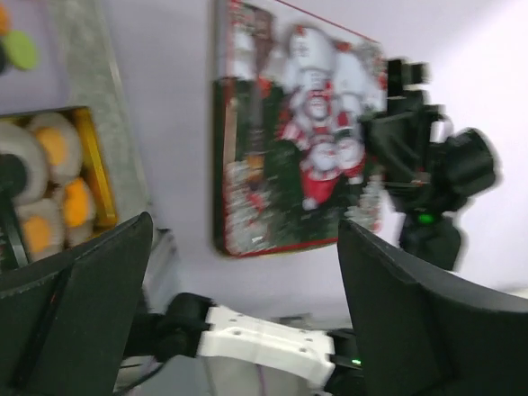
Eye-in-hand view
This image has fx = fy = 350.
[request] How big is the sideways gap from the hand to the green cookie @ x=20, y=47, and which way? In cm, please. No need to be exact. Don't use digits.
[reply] left by twenty-eight centimetres
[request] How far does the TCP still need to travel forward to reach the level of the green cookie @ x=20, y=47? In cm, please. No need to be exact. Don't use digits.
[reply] thirty centimetres
